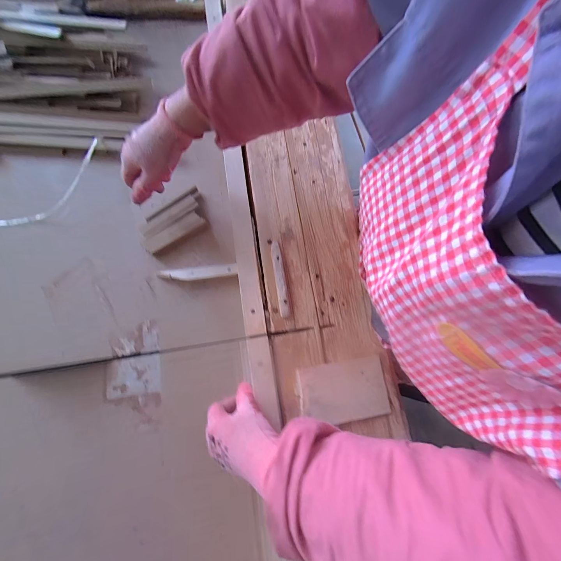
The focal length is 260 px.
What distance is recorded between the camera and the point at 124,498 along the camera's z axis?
36.7cm

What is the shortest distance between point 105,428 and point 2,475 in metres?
0.163

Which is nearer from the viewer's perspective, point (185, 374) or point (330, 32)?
point (330, 32)

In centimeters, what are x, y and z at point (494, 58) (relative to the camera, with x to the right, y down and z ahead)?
(11.9, -12.3, 14.6)

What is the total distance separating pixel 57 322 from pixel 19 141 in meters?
0.350

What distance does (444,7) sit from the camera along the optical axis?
0.150 metres

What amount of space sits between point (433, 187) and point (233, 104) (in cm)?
23.9

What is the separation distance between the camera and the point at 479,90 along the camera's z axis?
155 millimetres

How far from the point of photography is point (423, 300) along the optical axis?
0.584ft

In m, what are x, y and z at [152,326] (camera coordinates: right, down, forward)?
(-0.206, 0.075, 0.423)

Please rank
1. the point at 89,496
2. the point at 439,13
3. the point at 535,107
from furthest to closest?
the point at 89,496, the point at 439,13, the point at 535,107

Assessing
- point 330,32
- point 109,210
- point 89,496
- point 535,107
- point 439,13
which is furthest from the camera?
point 109,210

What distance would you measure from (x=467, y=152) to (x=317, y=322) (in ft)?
0.939

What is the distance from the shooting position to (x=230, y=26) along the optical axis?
264mm

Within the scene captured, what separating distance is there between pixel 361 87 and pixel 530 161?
0.130 metres

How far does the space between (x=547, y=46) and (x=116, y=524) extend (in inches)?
23.60

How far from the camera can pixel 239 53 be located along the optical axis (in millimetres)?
263

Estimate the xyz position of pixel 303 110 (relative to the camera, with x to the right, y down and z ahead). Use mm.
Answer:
(27, -201, 309)

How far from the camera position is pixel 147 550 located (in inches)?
13.93

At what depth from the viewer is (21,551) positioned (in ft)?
1.176

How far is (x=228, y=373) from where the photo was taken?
41.9 cm

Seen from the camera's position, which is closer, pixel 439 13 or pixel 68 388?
pixel 439 13

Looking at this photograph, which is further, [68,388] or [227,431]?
[68,388]
